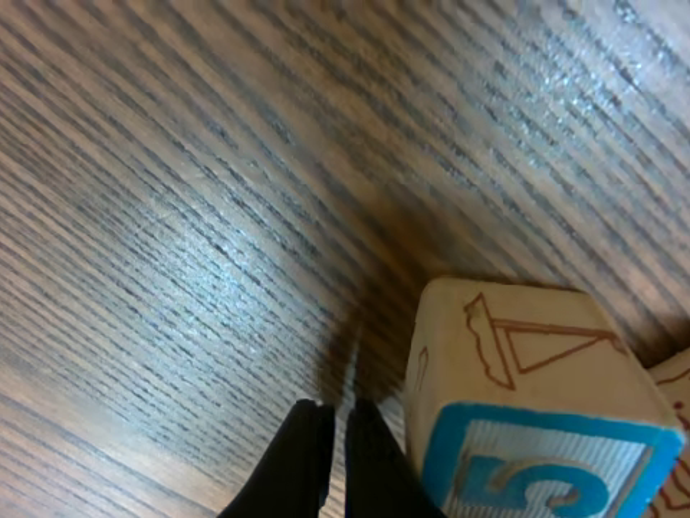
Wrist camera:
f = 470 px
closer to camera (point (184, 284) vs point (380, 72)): point (380, 72)
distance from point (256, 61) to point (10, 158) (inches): 2
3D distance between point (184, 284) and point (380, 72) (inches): 2
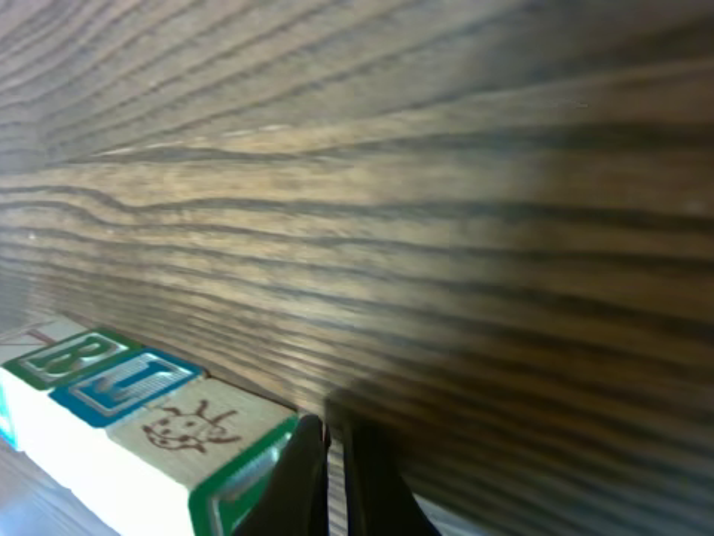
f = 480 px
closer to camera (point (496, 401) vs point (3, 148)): point (496, 401)
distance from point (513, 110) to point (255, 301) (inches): 3
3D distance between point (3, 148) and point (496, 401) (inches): 7
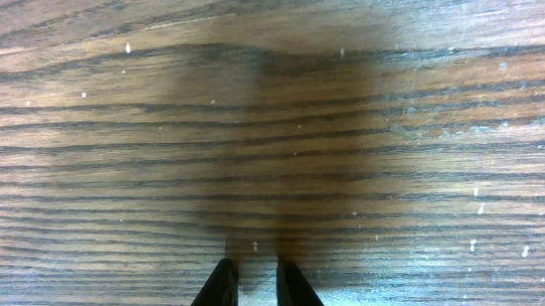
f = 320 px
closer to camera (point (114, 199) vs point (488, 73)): point (488, 73)
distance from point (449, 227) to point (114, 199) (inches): 4
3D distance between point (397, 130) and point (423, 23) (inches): 1
